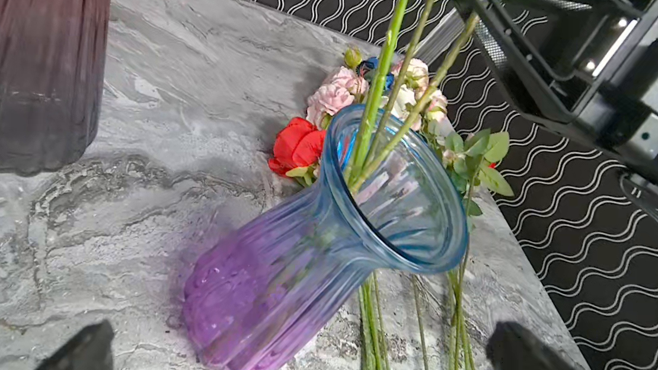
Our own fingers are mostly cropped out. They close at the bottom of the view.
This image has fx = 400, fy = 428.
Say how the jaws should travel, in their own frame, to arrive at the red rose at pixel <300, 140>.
left: 0.3 in, down: 5.4 in, forward: 13.9 in
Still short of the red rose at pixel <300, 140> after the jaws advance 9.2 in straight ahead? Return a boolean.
true
